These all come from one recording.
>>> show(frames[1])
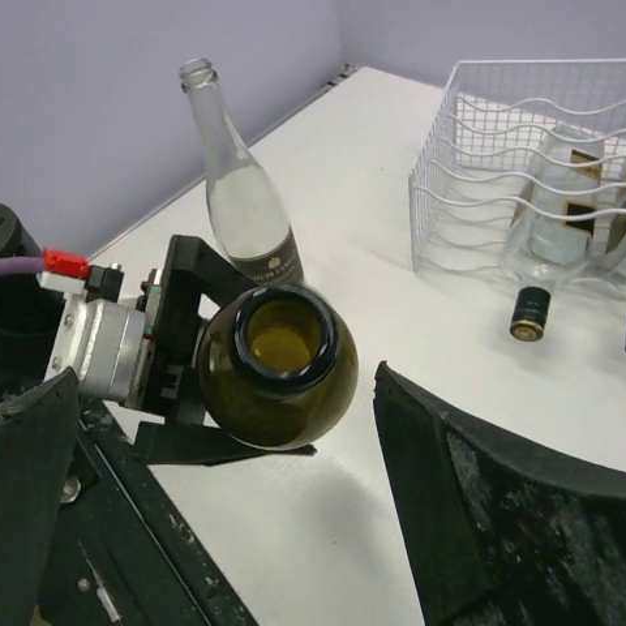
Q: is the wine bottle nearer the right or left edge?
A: right
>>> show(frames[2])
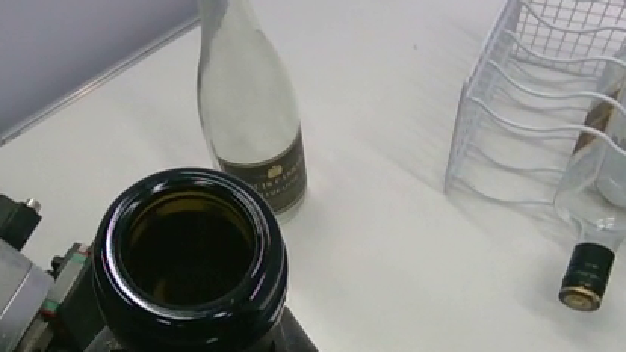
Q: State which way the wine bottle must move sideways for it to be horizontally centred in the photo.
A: left
